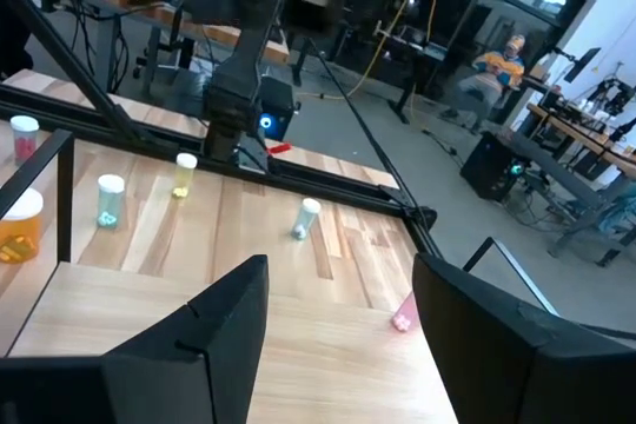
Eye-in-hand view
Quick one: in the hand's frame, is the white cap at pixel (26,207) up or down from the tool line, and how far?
down by 6.9 cm

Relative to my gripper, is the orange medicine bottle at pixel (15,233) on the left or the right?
left

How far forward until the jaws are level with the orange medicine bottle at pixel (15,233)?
about 23.4 cm

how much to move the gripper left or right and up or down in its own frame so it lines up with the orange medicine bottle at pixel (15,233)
left by 29.3 cm / down by 9.4 cm

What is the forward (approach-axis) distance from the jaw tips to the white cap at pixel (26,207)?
about 23.9 cm

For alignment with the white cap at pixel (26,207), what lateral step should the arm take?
left by 27.9 cm

